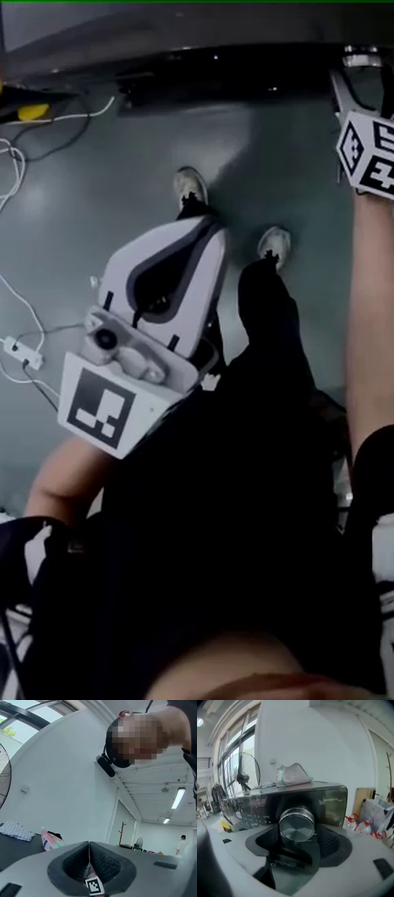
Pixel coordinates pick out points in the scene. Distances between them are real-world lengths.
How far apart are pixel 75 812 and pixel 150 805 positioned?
4.265 metres

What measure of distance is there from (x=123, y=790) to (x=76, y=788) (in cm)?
217.6

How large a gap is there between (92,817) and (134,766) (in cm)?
184.6

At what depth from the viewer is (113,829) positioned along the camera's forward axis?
2.647m

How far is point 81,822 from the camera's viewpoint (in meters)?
1.392

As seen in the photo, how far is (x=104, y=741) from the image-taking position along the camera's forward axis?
7.331 ft

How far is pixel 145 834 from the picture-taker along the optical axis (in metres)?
5.641

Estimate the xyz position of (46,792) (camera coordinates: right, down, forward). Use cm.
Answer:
(-77.0, -10.6, 91.1)

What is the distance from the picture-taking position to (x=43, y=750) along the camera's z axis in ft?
2.826

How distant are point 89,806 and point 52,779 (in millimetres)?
930

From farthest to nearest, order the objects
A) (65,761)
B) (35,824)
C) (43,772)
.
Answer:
(65,761) > (43,772) > (35,824)

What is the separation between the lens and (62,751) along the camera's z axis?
1.124 meters

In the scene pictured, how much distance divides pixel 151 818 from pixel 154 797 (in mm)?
4139

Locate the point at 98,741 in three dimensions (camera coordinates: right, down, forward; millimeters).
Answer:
(61, -1823, 1998)

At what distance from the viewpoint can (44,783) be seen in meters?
0.899

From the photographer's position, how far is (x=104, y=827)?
6.493 ft

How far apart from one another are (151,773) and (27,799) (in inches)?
117.73

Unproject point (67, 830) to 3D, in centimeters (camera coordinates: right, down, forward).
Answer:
(-54.8, 57.3, 113.3)

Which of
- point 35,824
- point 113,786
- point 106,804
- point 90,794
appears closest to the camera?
point 35,824

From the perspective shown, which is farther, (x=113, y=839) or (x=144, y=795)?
(x=144, y=795)

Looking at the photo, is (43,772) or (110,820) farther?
(110,820)

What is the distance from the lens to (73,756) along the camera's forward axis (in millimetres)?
1304
